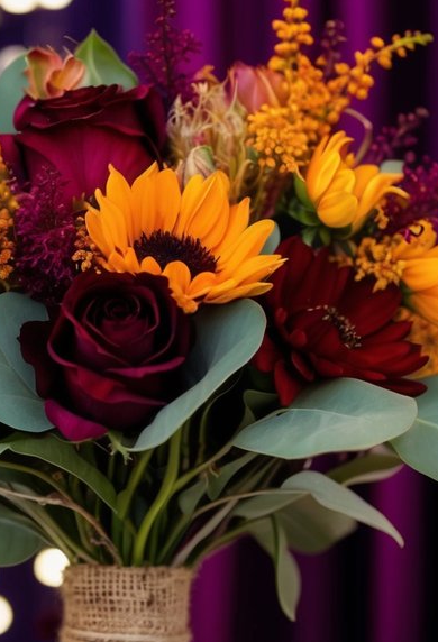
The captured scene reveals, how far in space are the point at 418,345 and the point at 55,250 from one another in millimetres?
195

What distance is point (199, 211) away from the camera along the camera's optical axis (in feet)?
2.12

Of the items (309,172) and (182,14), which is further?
(182,14)

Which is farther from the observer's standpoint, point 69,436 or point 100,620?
point 100,620

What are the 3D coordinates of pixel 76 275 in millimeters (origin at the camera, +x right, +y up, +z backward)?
(-71, 23, -651)

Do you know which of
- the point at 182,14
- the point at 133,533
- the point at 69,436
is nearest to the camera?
the point at 69,436

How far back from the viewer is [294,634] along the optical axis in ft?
7.08

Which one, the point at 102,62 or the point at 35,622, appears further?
the point at 35,622

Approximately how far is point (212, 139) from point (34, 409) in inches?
7.2

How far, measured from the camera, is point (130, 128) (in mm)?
679

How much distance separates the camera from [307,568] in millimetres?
2122

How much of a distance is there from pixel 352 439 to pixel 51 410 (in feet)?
0.46

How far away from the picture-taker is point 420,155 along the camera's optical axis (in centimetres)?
217

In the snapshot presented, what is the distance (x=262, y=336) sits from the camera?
2.02 feet

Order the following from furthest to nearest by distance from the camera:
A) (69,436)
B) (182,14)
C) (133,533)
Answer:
(182,14), (133,533), (69,436)

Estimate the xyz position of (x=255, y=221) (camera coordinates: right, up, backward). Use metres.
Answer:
(0.02, 0.05, -0.72)

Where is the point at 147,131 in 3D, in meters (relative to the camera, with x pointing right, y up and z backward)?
(-0.04, 0.10, -0.70)

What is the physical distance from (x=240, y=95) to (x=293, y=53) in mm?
48

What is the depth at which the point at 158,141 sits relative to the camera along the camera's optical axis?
70 centimetres

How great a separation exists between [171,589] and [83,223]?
0.71 ft

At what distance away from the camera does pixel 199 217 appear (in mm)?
645

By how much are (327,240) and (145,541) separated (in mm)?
193

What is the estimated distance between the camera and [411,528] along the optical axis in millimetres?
2067
